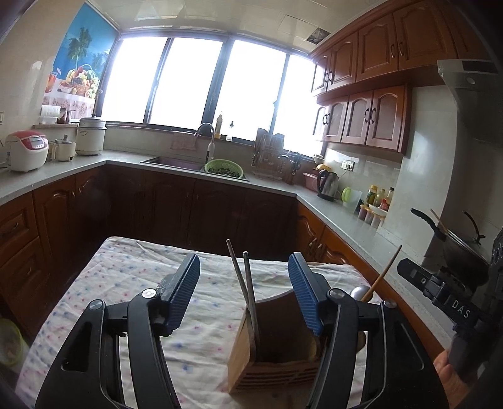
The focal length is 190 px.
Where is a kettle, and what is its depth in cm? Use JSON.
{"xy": [328, 185], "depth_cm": 142.4}
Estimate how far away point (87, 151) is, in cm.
110.7
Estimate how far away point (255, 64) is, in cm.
168.6
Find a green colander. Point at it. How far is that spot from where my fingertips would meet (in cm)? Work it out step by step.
Where the fingertips would meet: at (241, 257), depth ≈ 13.1 cm
Green colander: at (224, 164), depth ≈ 158.0 cm
Ahead = object depth - fingertip depth = 158.0 - 13.1 = 144.9 cm
Right of the fingertips ≈ -14.2 cm
Down from the fingertips ≈ -37.9 cm
Straight-line distance = sqrt(ahead^2 + right^2 + down^2) = sqrt(144.9^2 + (-14.2)^2 + (-37.9)^2) = 150.4 cm
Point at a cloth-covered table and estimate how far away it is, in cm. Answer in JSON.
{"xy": [125, 283], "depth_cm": 32.2}
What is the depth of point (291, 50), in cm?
160.1
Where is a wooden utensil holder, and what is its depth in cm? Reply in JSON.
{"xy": [270, 340], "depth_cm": 18.0}
